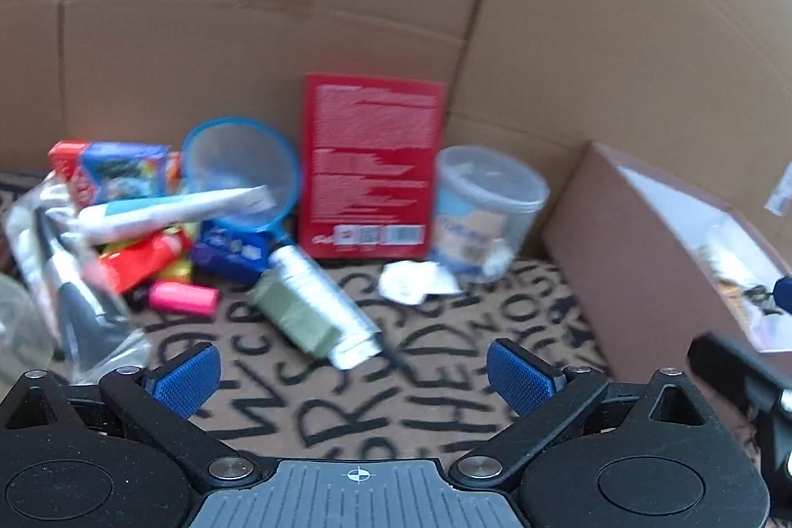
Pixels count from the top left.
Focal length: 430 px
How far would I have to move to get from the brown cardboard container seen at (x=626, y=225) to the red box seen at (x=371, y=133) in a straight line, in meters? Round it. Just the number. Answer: 0.22
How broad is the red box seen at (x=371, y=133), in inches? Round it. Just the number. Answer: 4
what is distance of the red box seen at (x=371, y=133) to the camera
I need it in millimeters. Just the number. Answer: 296
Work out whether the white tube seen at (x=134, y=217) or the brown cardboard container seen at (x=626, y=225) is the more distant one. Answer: brown cardboard container
